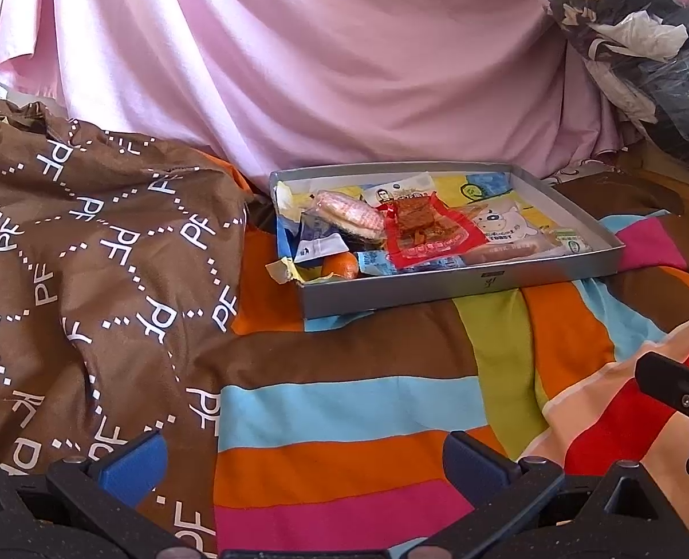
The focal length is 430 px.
Question: So how far is the shallow grey tray at (414, 286) from point (425, 461)?
a. 0.103 m
b. 0.144 m
Answer: b.

Question: Are the camera and the pink sheet at (300, 52) separated by more than 1.2 m?
a. No
b. Yes
Answer: a.

Question: From where the camera stands, is the cartoon animal at (500, 224) or the shallow grey tray at (414, 286) closer?
a. the cartoon animal
b. the shallow grey tray
Answer: b.

Question: Point (472, 388) vs point (62, 262), which is nearer the lens?
a. point (62, 262)
b. point (472, 388)
Answer: a.

